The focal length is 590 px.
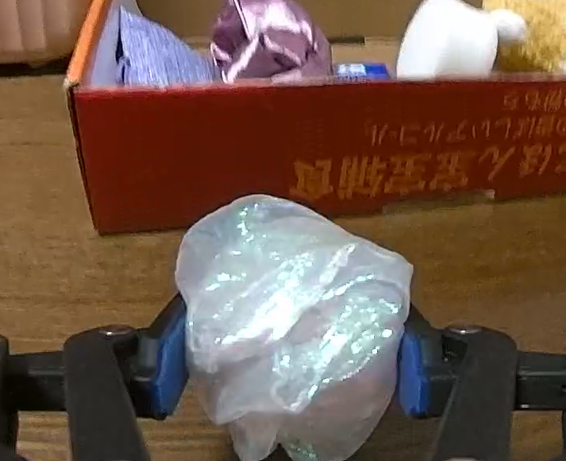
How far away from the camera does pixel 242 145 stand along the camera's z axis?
230mm

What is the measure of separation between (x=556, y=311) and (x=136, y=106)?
0.18 m

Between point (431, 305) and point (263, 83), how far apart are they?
10.6cm

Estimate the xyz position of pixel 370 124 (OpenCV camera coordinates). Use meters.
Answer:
(0.035, -0.042, 0.234)

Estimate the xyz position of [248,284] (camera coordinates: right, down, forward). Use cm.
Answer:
(-0.7, 1.2, 12.6)

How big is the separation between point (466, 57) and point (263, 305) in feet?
0.68

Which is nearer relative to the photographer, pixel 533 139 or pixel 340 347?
pixel 340 347

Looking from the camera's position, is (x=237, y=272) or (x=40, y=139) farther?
(x=40, y=139)

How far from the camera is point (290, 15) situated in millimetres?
294

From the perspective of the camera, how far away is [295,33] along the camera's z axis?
10.78 inches

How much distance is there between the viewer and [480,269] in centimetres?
24.2

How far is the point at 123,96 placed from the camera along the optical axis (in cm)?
20.7

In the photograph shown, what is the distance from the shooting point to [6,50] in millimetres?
361

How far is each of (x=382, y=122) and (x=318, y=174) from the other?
0.03m

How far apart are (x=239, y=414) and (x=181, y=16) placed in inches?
13.91

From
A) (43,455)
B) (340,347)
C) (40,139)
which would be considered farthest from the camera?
(40,139)

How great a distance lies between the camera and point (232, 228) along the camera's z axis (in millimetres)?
140

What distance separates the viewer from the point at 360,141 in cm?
23.9

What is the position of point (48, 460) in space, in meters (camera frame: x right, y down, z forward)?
(-0.071, 0.072, 0.163)

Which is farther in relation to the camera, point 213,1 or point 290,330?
point 213,1

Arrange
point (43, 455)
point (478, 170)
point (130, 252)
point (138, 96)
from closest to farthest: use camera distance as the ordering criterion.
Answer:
point (43, 455)
point (138, 96)
point (130, 252)
point (478, 170)

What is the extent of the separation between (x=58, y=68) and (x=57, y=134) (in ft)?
0.32

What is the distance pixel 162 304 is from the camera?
220mm
